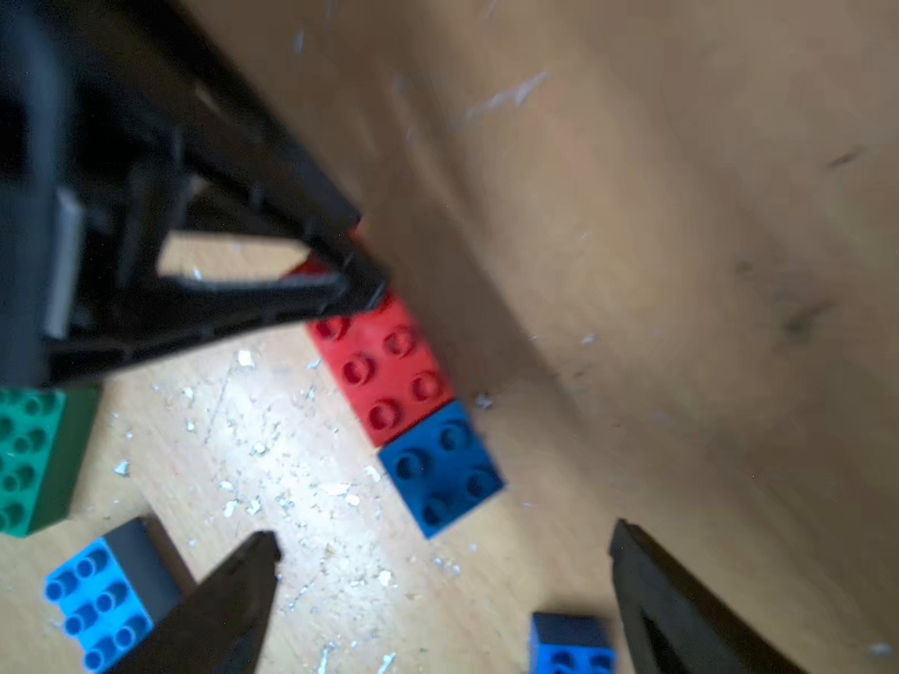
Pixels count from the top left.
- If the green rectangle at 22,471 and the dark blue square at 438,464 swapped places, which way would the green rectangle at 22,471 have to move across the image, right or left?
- Right
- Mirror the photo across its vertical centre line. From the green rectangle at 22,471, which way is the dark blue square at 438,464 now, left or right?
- Left
